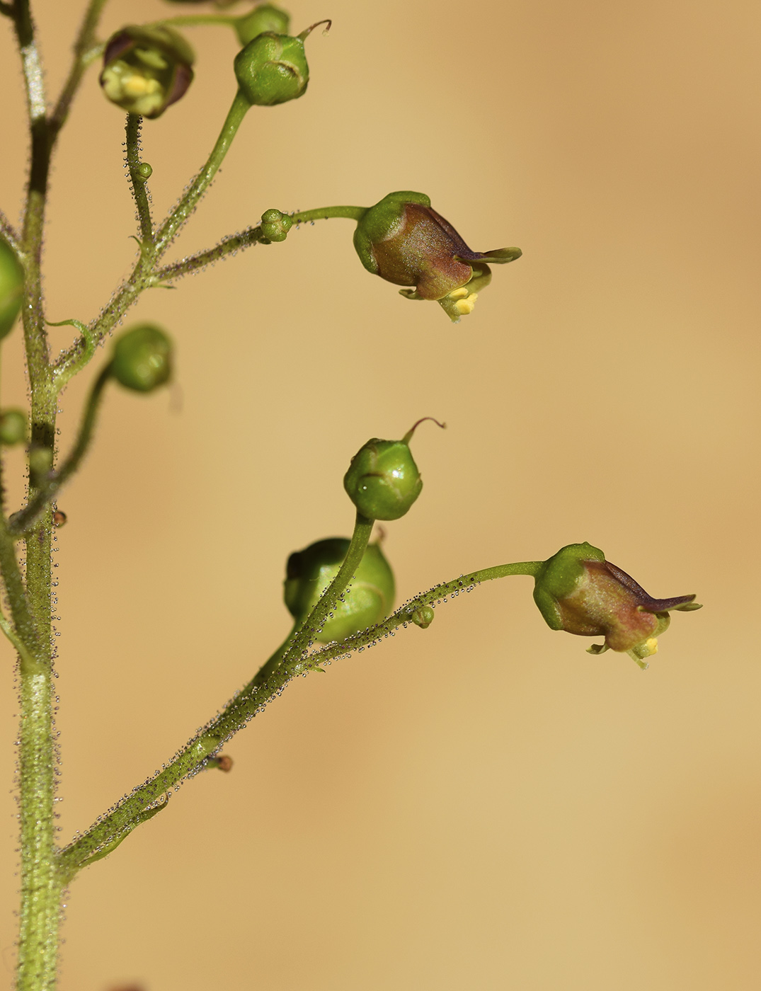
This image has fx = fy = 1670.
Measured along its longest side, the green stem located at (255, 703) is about 0.028 m.
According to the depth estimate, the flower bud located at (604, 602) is 0.088 m from the camera.
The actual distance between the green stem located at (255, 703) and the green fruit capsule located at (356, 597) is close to 0.013 m.
